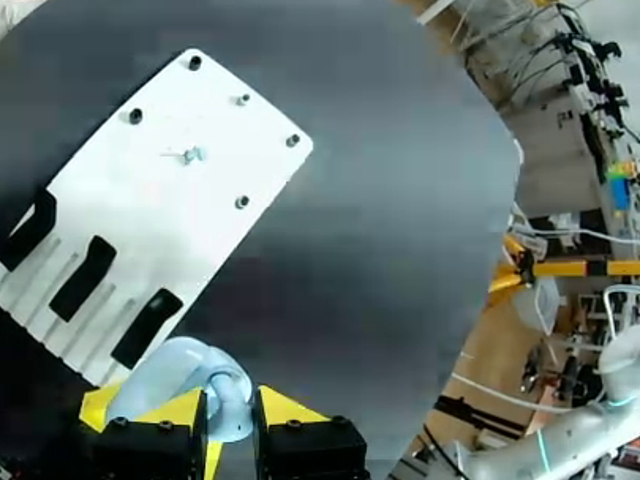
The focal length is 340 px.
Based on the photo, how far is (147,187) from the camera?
0.245m

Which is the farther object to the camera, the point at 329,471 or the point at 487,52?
the point at 487,52

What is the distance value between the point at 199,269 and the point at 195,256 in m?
0.011

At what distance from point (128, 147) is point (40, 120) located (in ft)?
0.316

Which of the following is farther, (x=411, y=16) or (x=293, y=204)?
(x=411, y=16)

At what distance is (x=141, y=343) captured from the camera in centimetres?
21.1

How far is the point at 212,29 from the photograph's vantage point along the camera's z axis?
296 millimetres

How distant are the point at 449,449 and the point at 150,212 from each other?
58.5 centimetres

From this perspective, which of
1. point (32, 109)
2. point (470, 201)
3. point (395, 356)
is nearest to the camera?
point (32, 109)

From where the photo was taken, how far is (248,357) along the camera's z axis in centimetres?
27.6

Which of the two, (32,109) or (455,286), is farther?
(455,286)

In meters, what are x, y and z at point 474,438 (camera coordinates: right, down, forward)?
(0.946, 1.050, 1.502)

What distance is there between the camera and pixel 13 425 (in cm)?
16.2

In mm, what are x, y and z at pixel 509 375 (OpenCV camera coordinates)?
(1160, 727, 1622)

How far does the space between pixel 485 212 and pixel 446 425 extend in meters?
1.355

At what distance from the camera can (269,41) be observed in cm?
32.6

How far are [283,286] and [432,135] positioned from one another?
0.296 metres

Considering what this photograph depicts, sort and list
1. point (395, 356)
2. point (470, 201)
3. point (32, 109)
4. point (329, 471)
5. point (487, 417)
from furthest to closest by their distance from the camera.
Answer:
point (487, 417)
point (470, 201)
point (395, 356)
point (32, 109)
point (329, 471)

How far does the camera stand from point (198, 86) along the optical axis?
27.5cm

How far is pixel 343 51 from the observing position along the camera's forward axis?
1.229 ft

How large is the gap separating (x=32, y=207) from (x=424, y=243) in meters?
0.407

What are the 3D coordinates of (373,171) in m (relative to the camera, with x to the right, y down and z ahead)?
(0.061, -0.076, 0.365)

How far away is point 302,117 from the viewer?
0.330 metres
